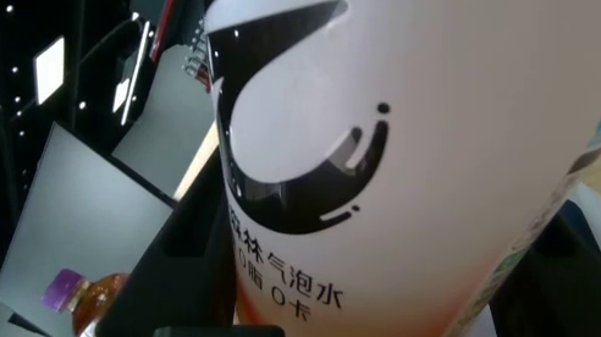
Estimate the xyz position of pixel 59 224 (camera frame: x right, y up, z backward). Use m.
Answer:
(-0.438, -0.101, -0.756)

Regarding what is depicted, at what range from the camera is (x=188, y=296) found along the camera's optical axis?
0.246 ft

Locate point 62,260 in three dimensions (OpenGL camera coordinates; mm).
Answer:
(-471, -183, -829)

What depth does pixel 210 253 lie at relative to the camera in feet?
0.276

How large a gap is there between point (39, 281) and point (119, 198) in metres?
0.347

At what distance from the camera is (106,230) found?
734 millimetres

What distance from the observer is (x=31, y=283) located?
856 millimetres

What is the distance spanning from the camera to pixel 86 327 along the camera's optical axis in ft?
1.140

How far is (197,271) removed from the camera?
3.15 inches

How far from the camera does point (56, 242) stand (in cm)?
79.0

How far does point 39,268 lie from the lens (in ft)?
2.753

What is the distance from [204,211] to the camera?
0.097m

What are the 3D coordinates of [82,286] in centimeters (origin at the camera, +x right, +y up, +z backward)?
(-18.3, -9.9, -35.0)
